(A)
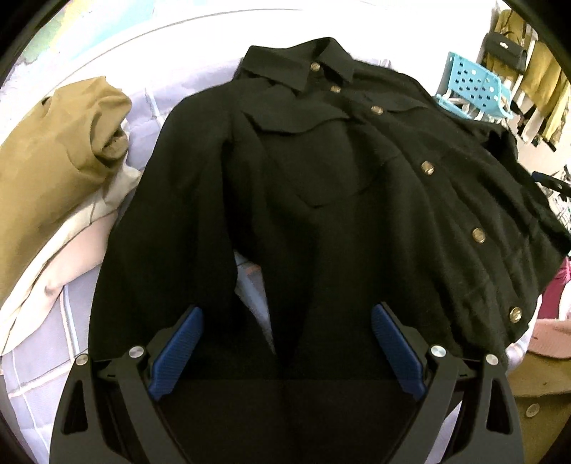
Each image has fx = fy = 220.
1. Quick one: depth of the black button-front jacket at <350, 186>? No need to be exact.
Roughly 6 in from the viewpoint.
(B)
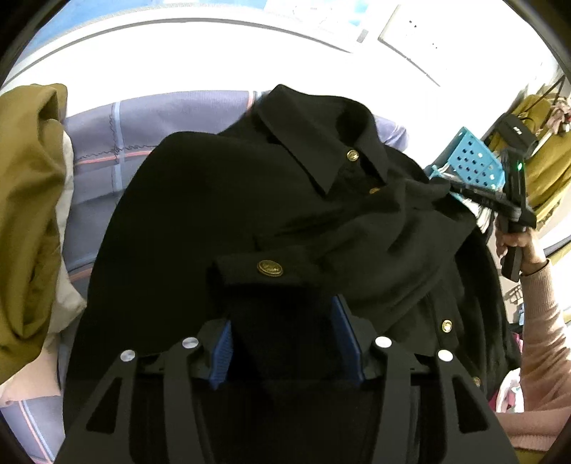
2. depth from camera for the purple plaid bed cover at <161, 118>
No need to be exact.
Estimated at 7 in.
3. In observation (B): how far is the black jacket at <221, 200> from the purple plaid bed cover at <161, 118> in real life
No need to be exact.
5 in
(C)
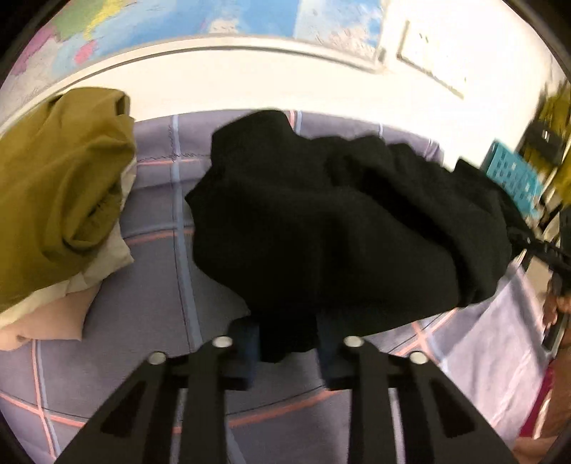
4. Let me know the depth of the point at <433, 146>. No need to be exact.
It's 15 in away.
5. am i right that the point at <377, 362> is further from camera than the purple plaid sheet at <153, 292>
no
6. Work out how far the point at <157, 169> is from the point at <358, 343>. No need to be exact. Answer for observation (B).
It's about 7 in.
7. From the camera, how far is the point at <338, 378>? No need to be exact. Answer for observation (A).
The depth is 4 in.
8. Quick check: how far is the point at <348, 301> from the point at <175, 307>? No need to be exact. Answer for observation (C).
Estimated: 4 in.
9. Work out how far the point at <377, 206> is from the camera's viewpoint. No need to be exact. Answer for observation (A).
I'd say 6 in.
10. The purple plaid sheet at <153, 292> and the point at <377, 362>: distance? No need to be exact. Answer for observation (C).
Somewhere around 6 in.
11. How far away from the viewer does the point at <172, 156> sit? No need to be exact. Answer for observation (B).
It's roughly 6 in from the lens.
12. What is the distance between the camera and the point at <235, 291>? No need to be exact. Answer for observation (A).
5 in, roughly.
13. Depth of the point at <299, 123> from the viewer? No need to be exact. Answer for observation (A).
It's roughly 8 in from the lens.
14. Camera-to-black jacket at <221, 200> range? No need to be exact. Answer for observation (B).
6 in.
